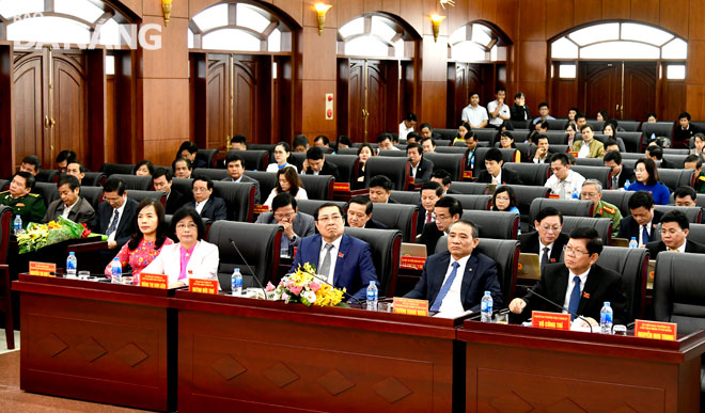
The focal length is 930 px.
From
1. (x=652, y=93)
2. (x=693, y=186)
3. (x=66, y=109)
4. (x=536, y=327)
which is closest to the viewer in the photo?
(x=536, y=327)

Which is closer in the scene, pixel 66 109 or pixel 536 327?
pixel 536 327

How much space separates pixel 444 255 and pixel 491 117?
12.6 metres

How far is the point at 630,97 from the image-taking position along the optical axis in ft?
60.0

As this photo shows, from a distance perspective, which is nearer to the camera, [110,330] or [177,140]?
[110,330]

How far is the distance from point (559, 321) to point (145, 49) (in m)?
8.36

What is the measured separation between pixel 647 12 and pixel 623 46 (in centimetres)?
81

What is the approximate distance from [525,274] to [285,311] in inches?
68.2

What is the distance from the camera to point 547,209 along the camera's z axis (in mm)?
5750

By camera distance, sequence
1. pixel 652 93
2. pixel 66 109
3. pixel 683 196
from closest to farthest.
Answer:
1. pixel 683 196
2. pixel 66 109
3. pixel 652 93

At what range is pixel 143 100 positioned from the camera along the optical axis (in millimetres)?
11203

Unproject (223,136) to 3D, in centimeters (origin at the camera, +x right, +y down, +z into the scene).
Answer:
(-180, -99, 1295)

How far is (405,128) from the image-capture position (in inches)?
586

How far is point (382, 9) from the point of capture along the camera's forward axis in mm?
15117

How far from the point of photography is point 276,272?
18.1ft

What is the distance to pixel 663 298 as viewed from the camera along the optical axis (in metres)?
4.66

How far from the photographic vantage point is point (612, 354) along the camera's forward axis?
3.72 m

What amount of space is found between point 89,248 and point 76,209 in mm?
1003

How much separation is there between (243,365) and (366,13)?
36.5 ft

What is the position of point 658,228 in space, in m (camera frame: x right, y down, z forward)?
(2.01, 0.15, 6.06)

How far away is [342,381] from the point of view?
4.27m

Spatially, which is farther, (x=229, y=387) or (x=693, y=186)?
(x=693, y=186)

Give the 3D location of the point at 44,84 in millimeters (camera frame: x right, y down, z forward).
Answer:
(-3464, -1369, 10398)
